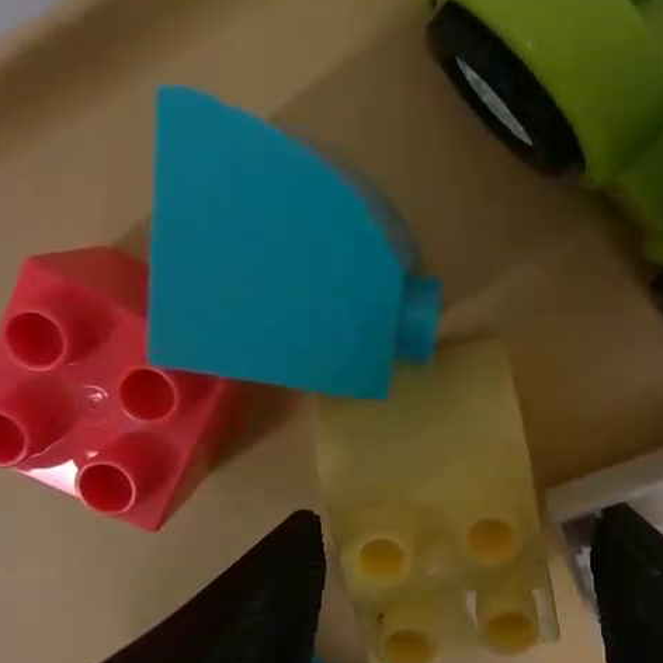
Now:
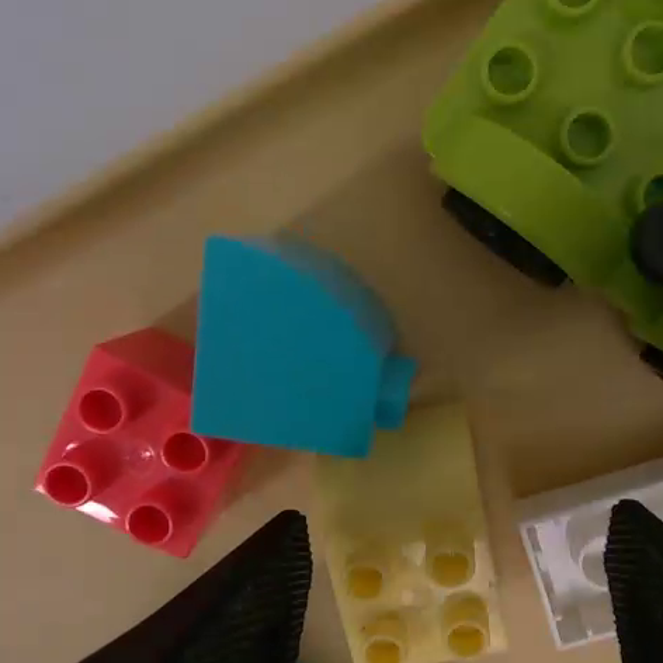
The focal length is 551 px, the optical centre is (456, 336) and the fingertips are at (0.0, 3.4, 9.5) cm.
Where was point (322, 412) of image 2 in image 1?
[323, 337]
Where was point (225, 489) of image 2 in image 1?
[204, 445]
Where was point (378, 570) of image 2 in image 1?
[398, 545]
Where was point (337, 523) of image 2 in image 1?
[348, 486]
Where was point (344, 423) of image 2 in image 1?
[356, 354]
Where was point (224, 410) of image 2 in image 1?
[190, 334]
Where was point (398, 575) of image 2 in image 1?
[424, 550]
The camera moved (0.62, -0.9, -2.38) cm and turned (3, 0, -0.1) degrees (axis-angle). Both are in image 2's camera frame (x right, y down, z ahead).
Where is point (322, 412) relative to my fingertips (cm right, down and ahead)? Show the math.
In image 1: (323, 337)
Lens distortion: small
Corrected for the turn = (323, 337) rotated by (-3, 0, 0.1) degrees = (323, 366)
Shift in y = 366 - 412 = -46 px
Pixels from centre = 366 - 336 = 30 px
Depth = (focal length · move down - pixels from centre · move ahead) / shift = (551 · (-0.9) - 30 · (-2.38)) / (-46) = (-495.9 - (-71.4)) / (-46) = -424.5 / (-46) = 9.2 cm
Right of the camera = (x - centre x) · depth / focal length = (322 - 456) · 9.2 / 551 = -2.2 cm
Down from the camera = (y - centre y) · depth / focal length = (412 - 336) · 9.2 / 551 = 1.3 cm
Offset = (right, down, depth) - fingertips = (-2.2, 1.3, 9.2) - (0.0, 3.4, 9.5) = (-2.2, -2.1, -0.3) cm
Between the fingers? no
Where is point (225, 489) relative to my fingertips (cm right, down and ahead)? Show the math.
In image 1: (204, 445)
Lens distortion: small
Corrected for the turn = (204, 445) rotated by (-3, 0, 0.1) degrees = (201, 475)
Shift in x = 201 - 225 = -24 px
Pixels from centre = 201 - 456 = -255 px
Depth = (focal length · move right - pixels from centre · move ahead) / shift = (551 · 0.62 - (-255) · (-2.38)) / (-24) = (341.62 - 606.9) / (-24) = -265.28 / (-24) = 11.1 cm
Right of the camera = (x - centre x) · depth / focal length = (225 - 456) · 11.1 / 551 = -4.7 cm
Down from the camera = (y - centre y) · depth / focal length = (489 - 336) · 11.1 / 551 = 3.1 cm
Offset = (right, down, depth) - fingertips = (-4.7, 3.1, 11.1) - (0.0, 3.4, 9.5) = (-4.7, -0.3, 1.6) cm
Between the fingers? no
